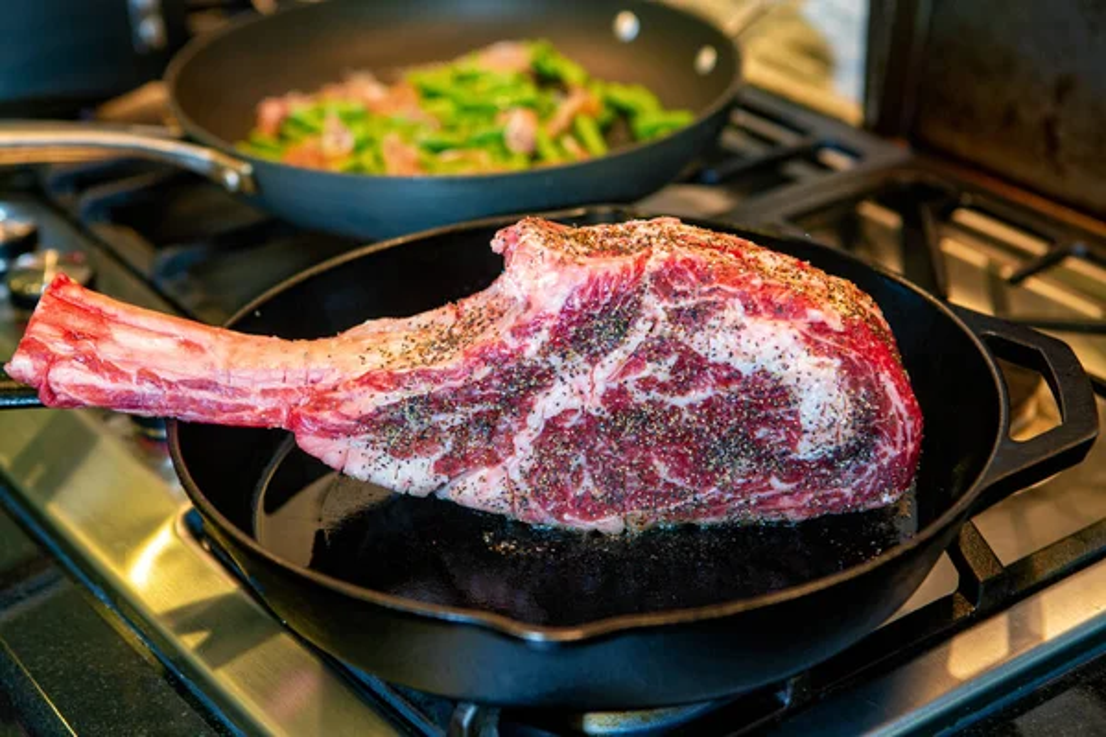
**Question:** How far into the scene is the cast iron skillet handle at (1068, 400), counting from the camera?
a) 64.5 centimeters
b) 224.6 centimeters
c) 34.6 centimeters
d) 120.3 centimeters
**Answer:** a)

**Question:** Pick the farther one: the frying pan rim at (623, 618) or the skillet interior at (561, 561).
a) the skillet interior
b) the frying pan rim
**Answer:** a)

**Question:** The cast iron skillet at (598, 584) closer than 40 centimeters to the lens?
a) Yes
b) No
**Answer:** b)

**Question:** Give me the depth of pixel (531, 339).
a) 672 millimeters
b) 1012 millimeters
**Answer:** a)

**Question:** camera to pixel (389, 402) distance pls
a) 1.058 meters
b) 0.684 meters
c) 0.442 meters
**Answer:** b)

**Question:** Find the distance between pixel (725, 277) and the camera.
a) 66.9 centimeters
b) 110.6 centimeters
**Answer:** a)

